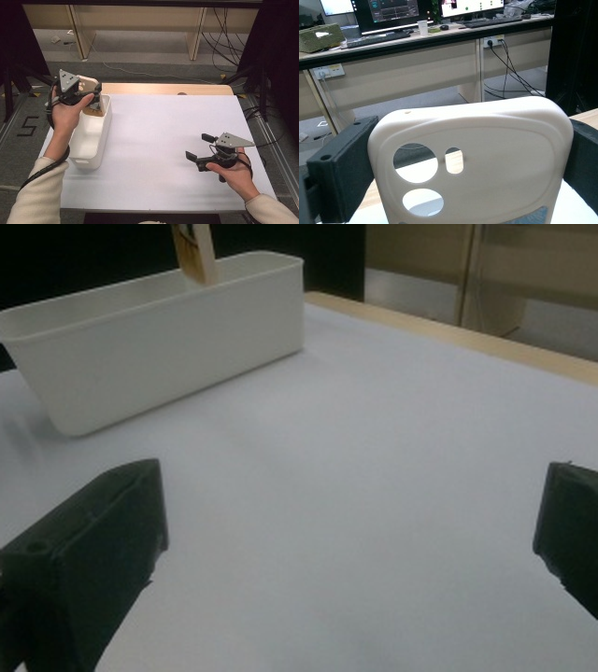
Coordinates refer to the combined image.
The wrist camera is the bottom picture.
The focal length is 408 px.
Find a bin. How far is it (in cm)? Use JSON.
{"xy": [148, 336], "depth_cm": 34.4}
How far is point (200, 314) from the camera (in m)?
0.36
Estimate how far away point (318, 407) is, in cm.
36.7
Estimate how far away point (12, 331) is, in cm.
35.0
